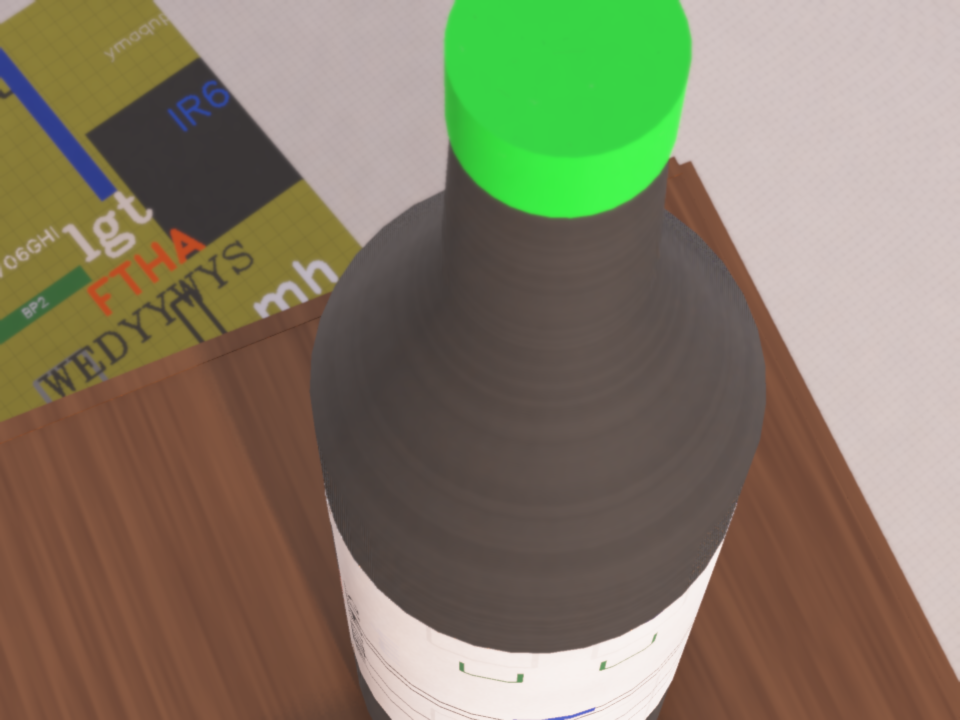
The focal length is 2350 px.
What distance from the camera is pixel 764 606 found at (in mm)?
569

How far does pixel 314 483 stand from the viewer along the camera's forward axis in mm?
579

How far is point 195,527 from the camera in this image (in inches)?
22.62

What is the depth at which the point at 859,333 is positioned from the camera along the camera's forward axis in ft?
7.193

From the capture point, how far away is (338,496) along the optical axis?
39.1cm

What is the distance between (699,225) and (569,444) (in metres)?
0.262

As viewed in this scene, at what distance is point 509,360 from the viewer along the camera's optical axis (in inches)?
13.34

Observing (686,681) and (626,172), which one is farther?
(686,681)

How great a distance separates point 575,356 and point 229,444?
0.257 m

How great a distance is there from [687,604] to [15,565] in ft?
0.676

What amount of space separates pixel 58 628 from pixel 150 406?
0.060 meters

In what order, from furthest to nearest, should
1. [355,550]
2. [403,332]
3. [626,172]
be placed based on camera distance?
[355,550] → [403,332] → [626,172]

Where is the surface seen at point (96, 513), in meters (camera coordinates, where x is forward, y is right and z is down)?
(0.576, -0.094, 0.038)

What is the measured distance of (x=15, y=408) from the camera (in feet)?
4.030

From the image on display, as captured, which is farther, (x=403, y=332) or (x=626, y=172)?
(x=403, y=332)

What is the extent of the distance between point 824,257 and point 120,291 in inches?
43.25

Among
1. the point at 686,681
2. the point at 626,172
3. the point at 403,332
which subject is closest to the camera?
the point at 626,172

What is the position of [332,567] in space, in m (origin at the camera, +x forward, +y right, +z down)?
(0.571, -0.036, 0.050)

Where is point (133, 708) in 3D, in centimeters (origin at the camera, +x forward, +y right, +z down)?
(55.8, -8.2, 8.3)

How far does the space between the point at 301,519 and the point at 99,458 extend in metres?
0.053

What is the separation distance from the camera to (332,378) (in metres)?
0.380

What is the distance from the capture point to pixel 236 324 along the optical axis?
1.246m
